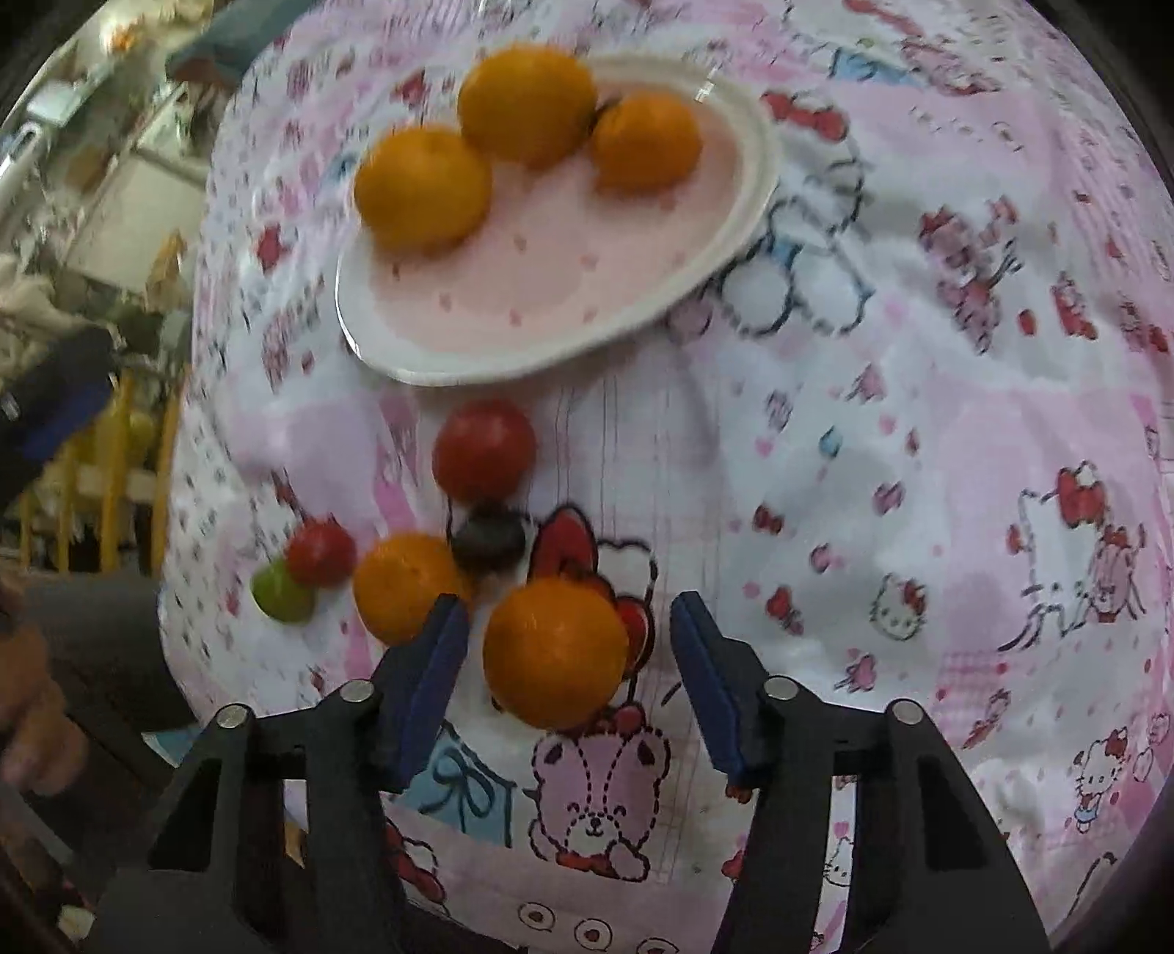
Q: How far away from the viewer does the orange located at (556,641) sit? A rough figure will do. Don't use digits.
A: eleven centimetres
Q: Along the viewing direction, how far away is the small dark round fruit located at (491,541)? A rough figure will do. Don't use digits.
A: fourteen centimetres
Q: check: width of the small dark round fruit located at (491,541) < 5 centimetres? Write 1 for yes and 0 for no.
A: 1
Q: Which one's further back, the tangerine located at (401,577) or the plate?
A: the plate
